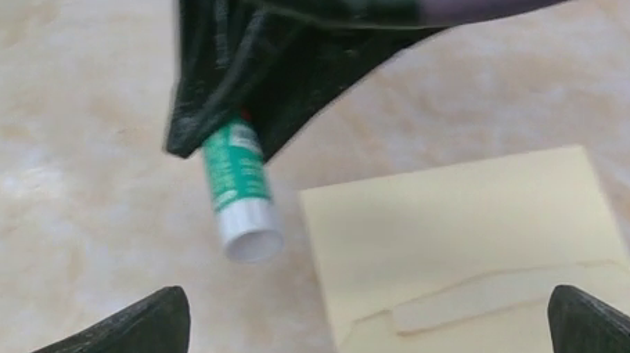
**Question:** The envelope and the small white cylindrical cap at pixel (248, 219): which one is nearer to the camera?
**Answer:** The small white cylindrical cap

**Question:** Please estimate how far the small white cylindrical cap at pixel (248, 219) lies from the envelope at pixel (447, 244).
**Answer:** 23.6 centimeters

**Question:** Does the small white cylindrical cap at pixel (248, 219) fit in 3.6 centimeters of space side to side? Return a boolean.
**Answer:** True

